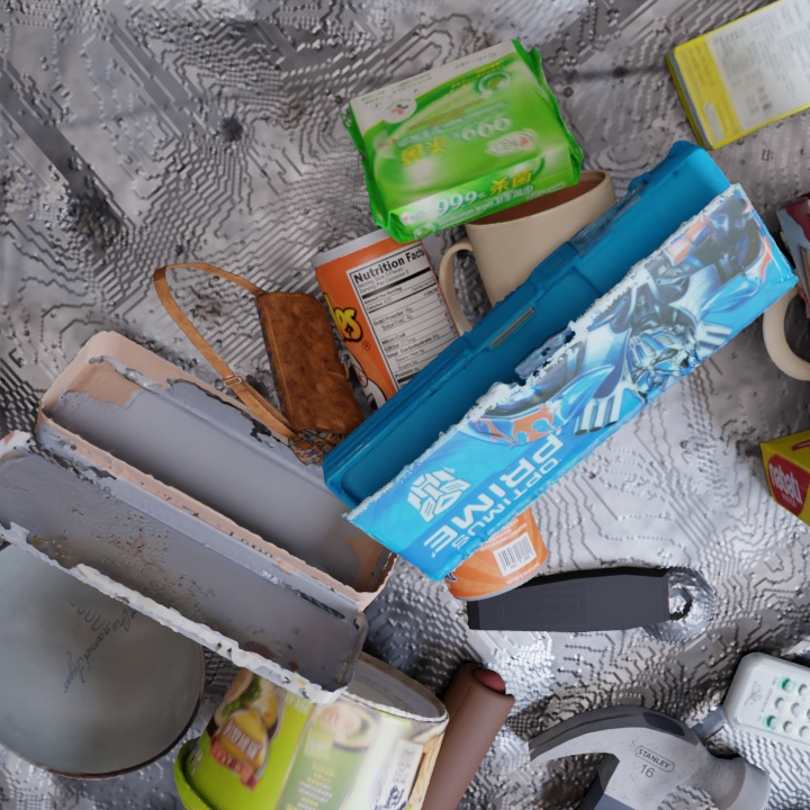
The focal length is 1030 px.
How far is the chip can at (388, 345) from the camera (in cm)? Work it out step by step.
Opposite edges: (359, 237), (502, 593)
Real size across the line of sight ~ 21.9 cm
Size in pixels = sqrt((502 - 359)**2 + (593 - 237)**2) = 384 px
Distance = focal length * real size / size in pixels = 1030 * 21.9 / 384 = 58.7 cm
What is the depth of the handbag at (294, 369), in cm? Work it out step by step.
Opposite edges: (159, 267), (328, 453)
Real size across the line of sight ~ 12.5 cm
Size in pixels = sqrt((328 - 159)**2 + (453 - 267)**2) = 251 px
Distance = focal length * real size / size in pixels = 1030 * 12.5 / 251 = 51.3 cm
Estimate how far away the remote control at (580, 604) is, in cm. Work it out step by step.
Opposite edges: (466, 607), (669, 595)
Real size across the line of sight ~ 12.5 cm
Size in pixels = sqrt((669 - 466)**2 + (607 - 595)**2) = 203 px
Distance = focal length * real size / size in pixels = 1030 * 12.5 / 203 = 63.4 cm
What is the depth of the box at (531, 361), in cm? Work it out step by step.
Opposite edges: (369, 534), (750, 199)
Real size across the line of sight ~ 25.0 cm
Size in pixels = sqrt((750 - 369)**2 + (534 - 199)**2) = 507 px
Distance = focal length * real size / size in pixels = 1030 * 25.0 / 507 = 50.8 cm
